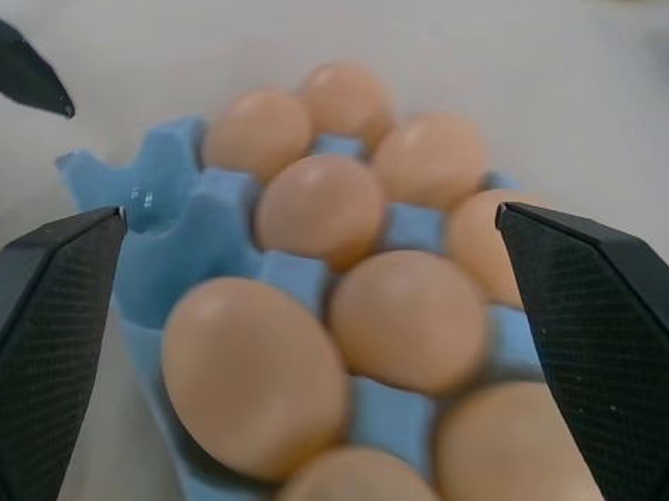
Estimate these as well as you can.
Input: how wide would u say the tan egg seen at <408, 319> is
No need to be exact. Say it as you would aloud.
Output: forty-two millimetres
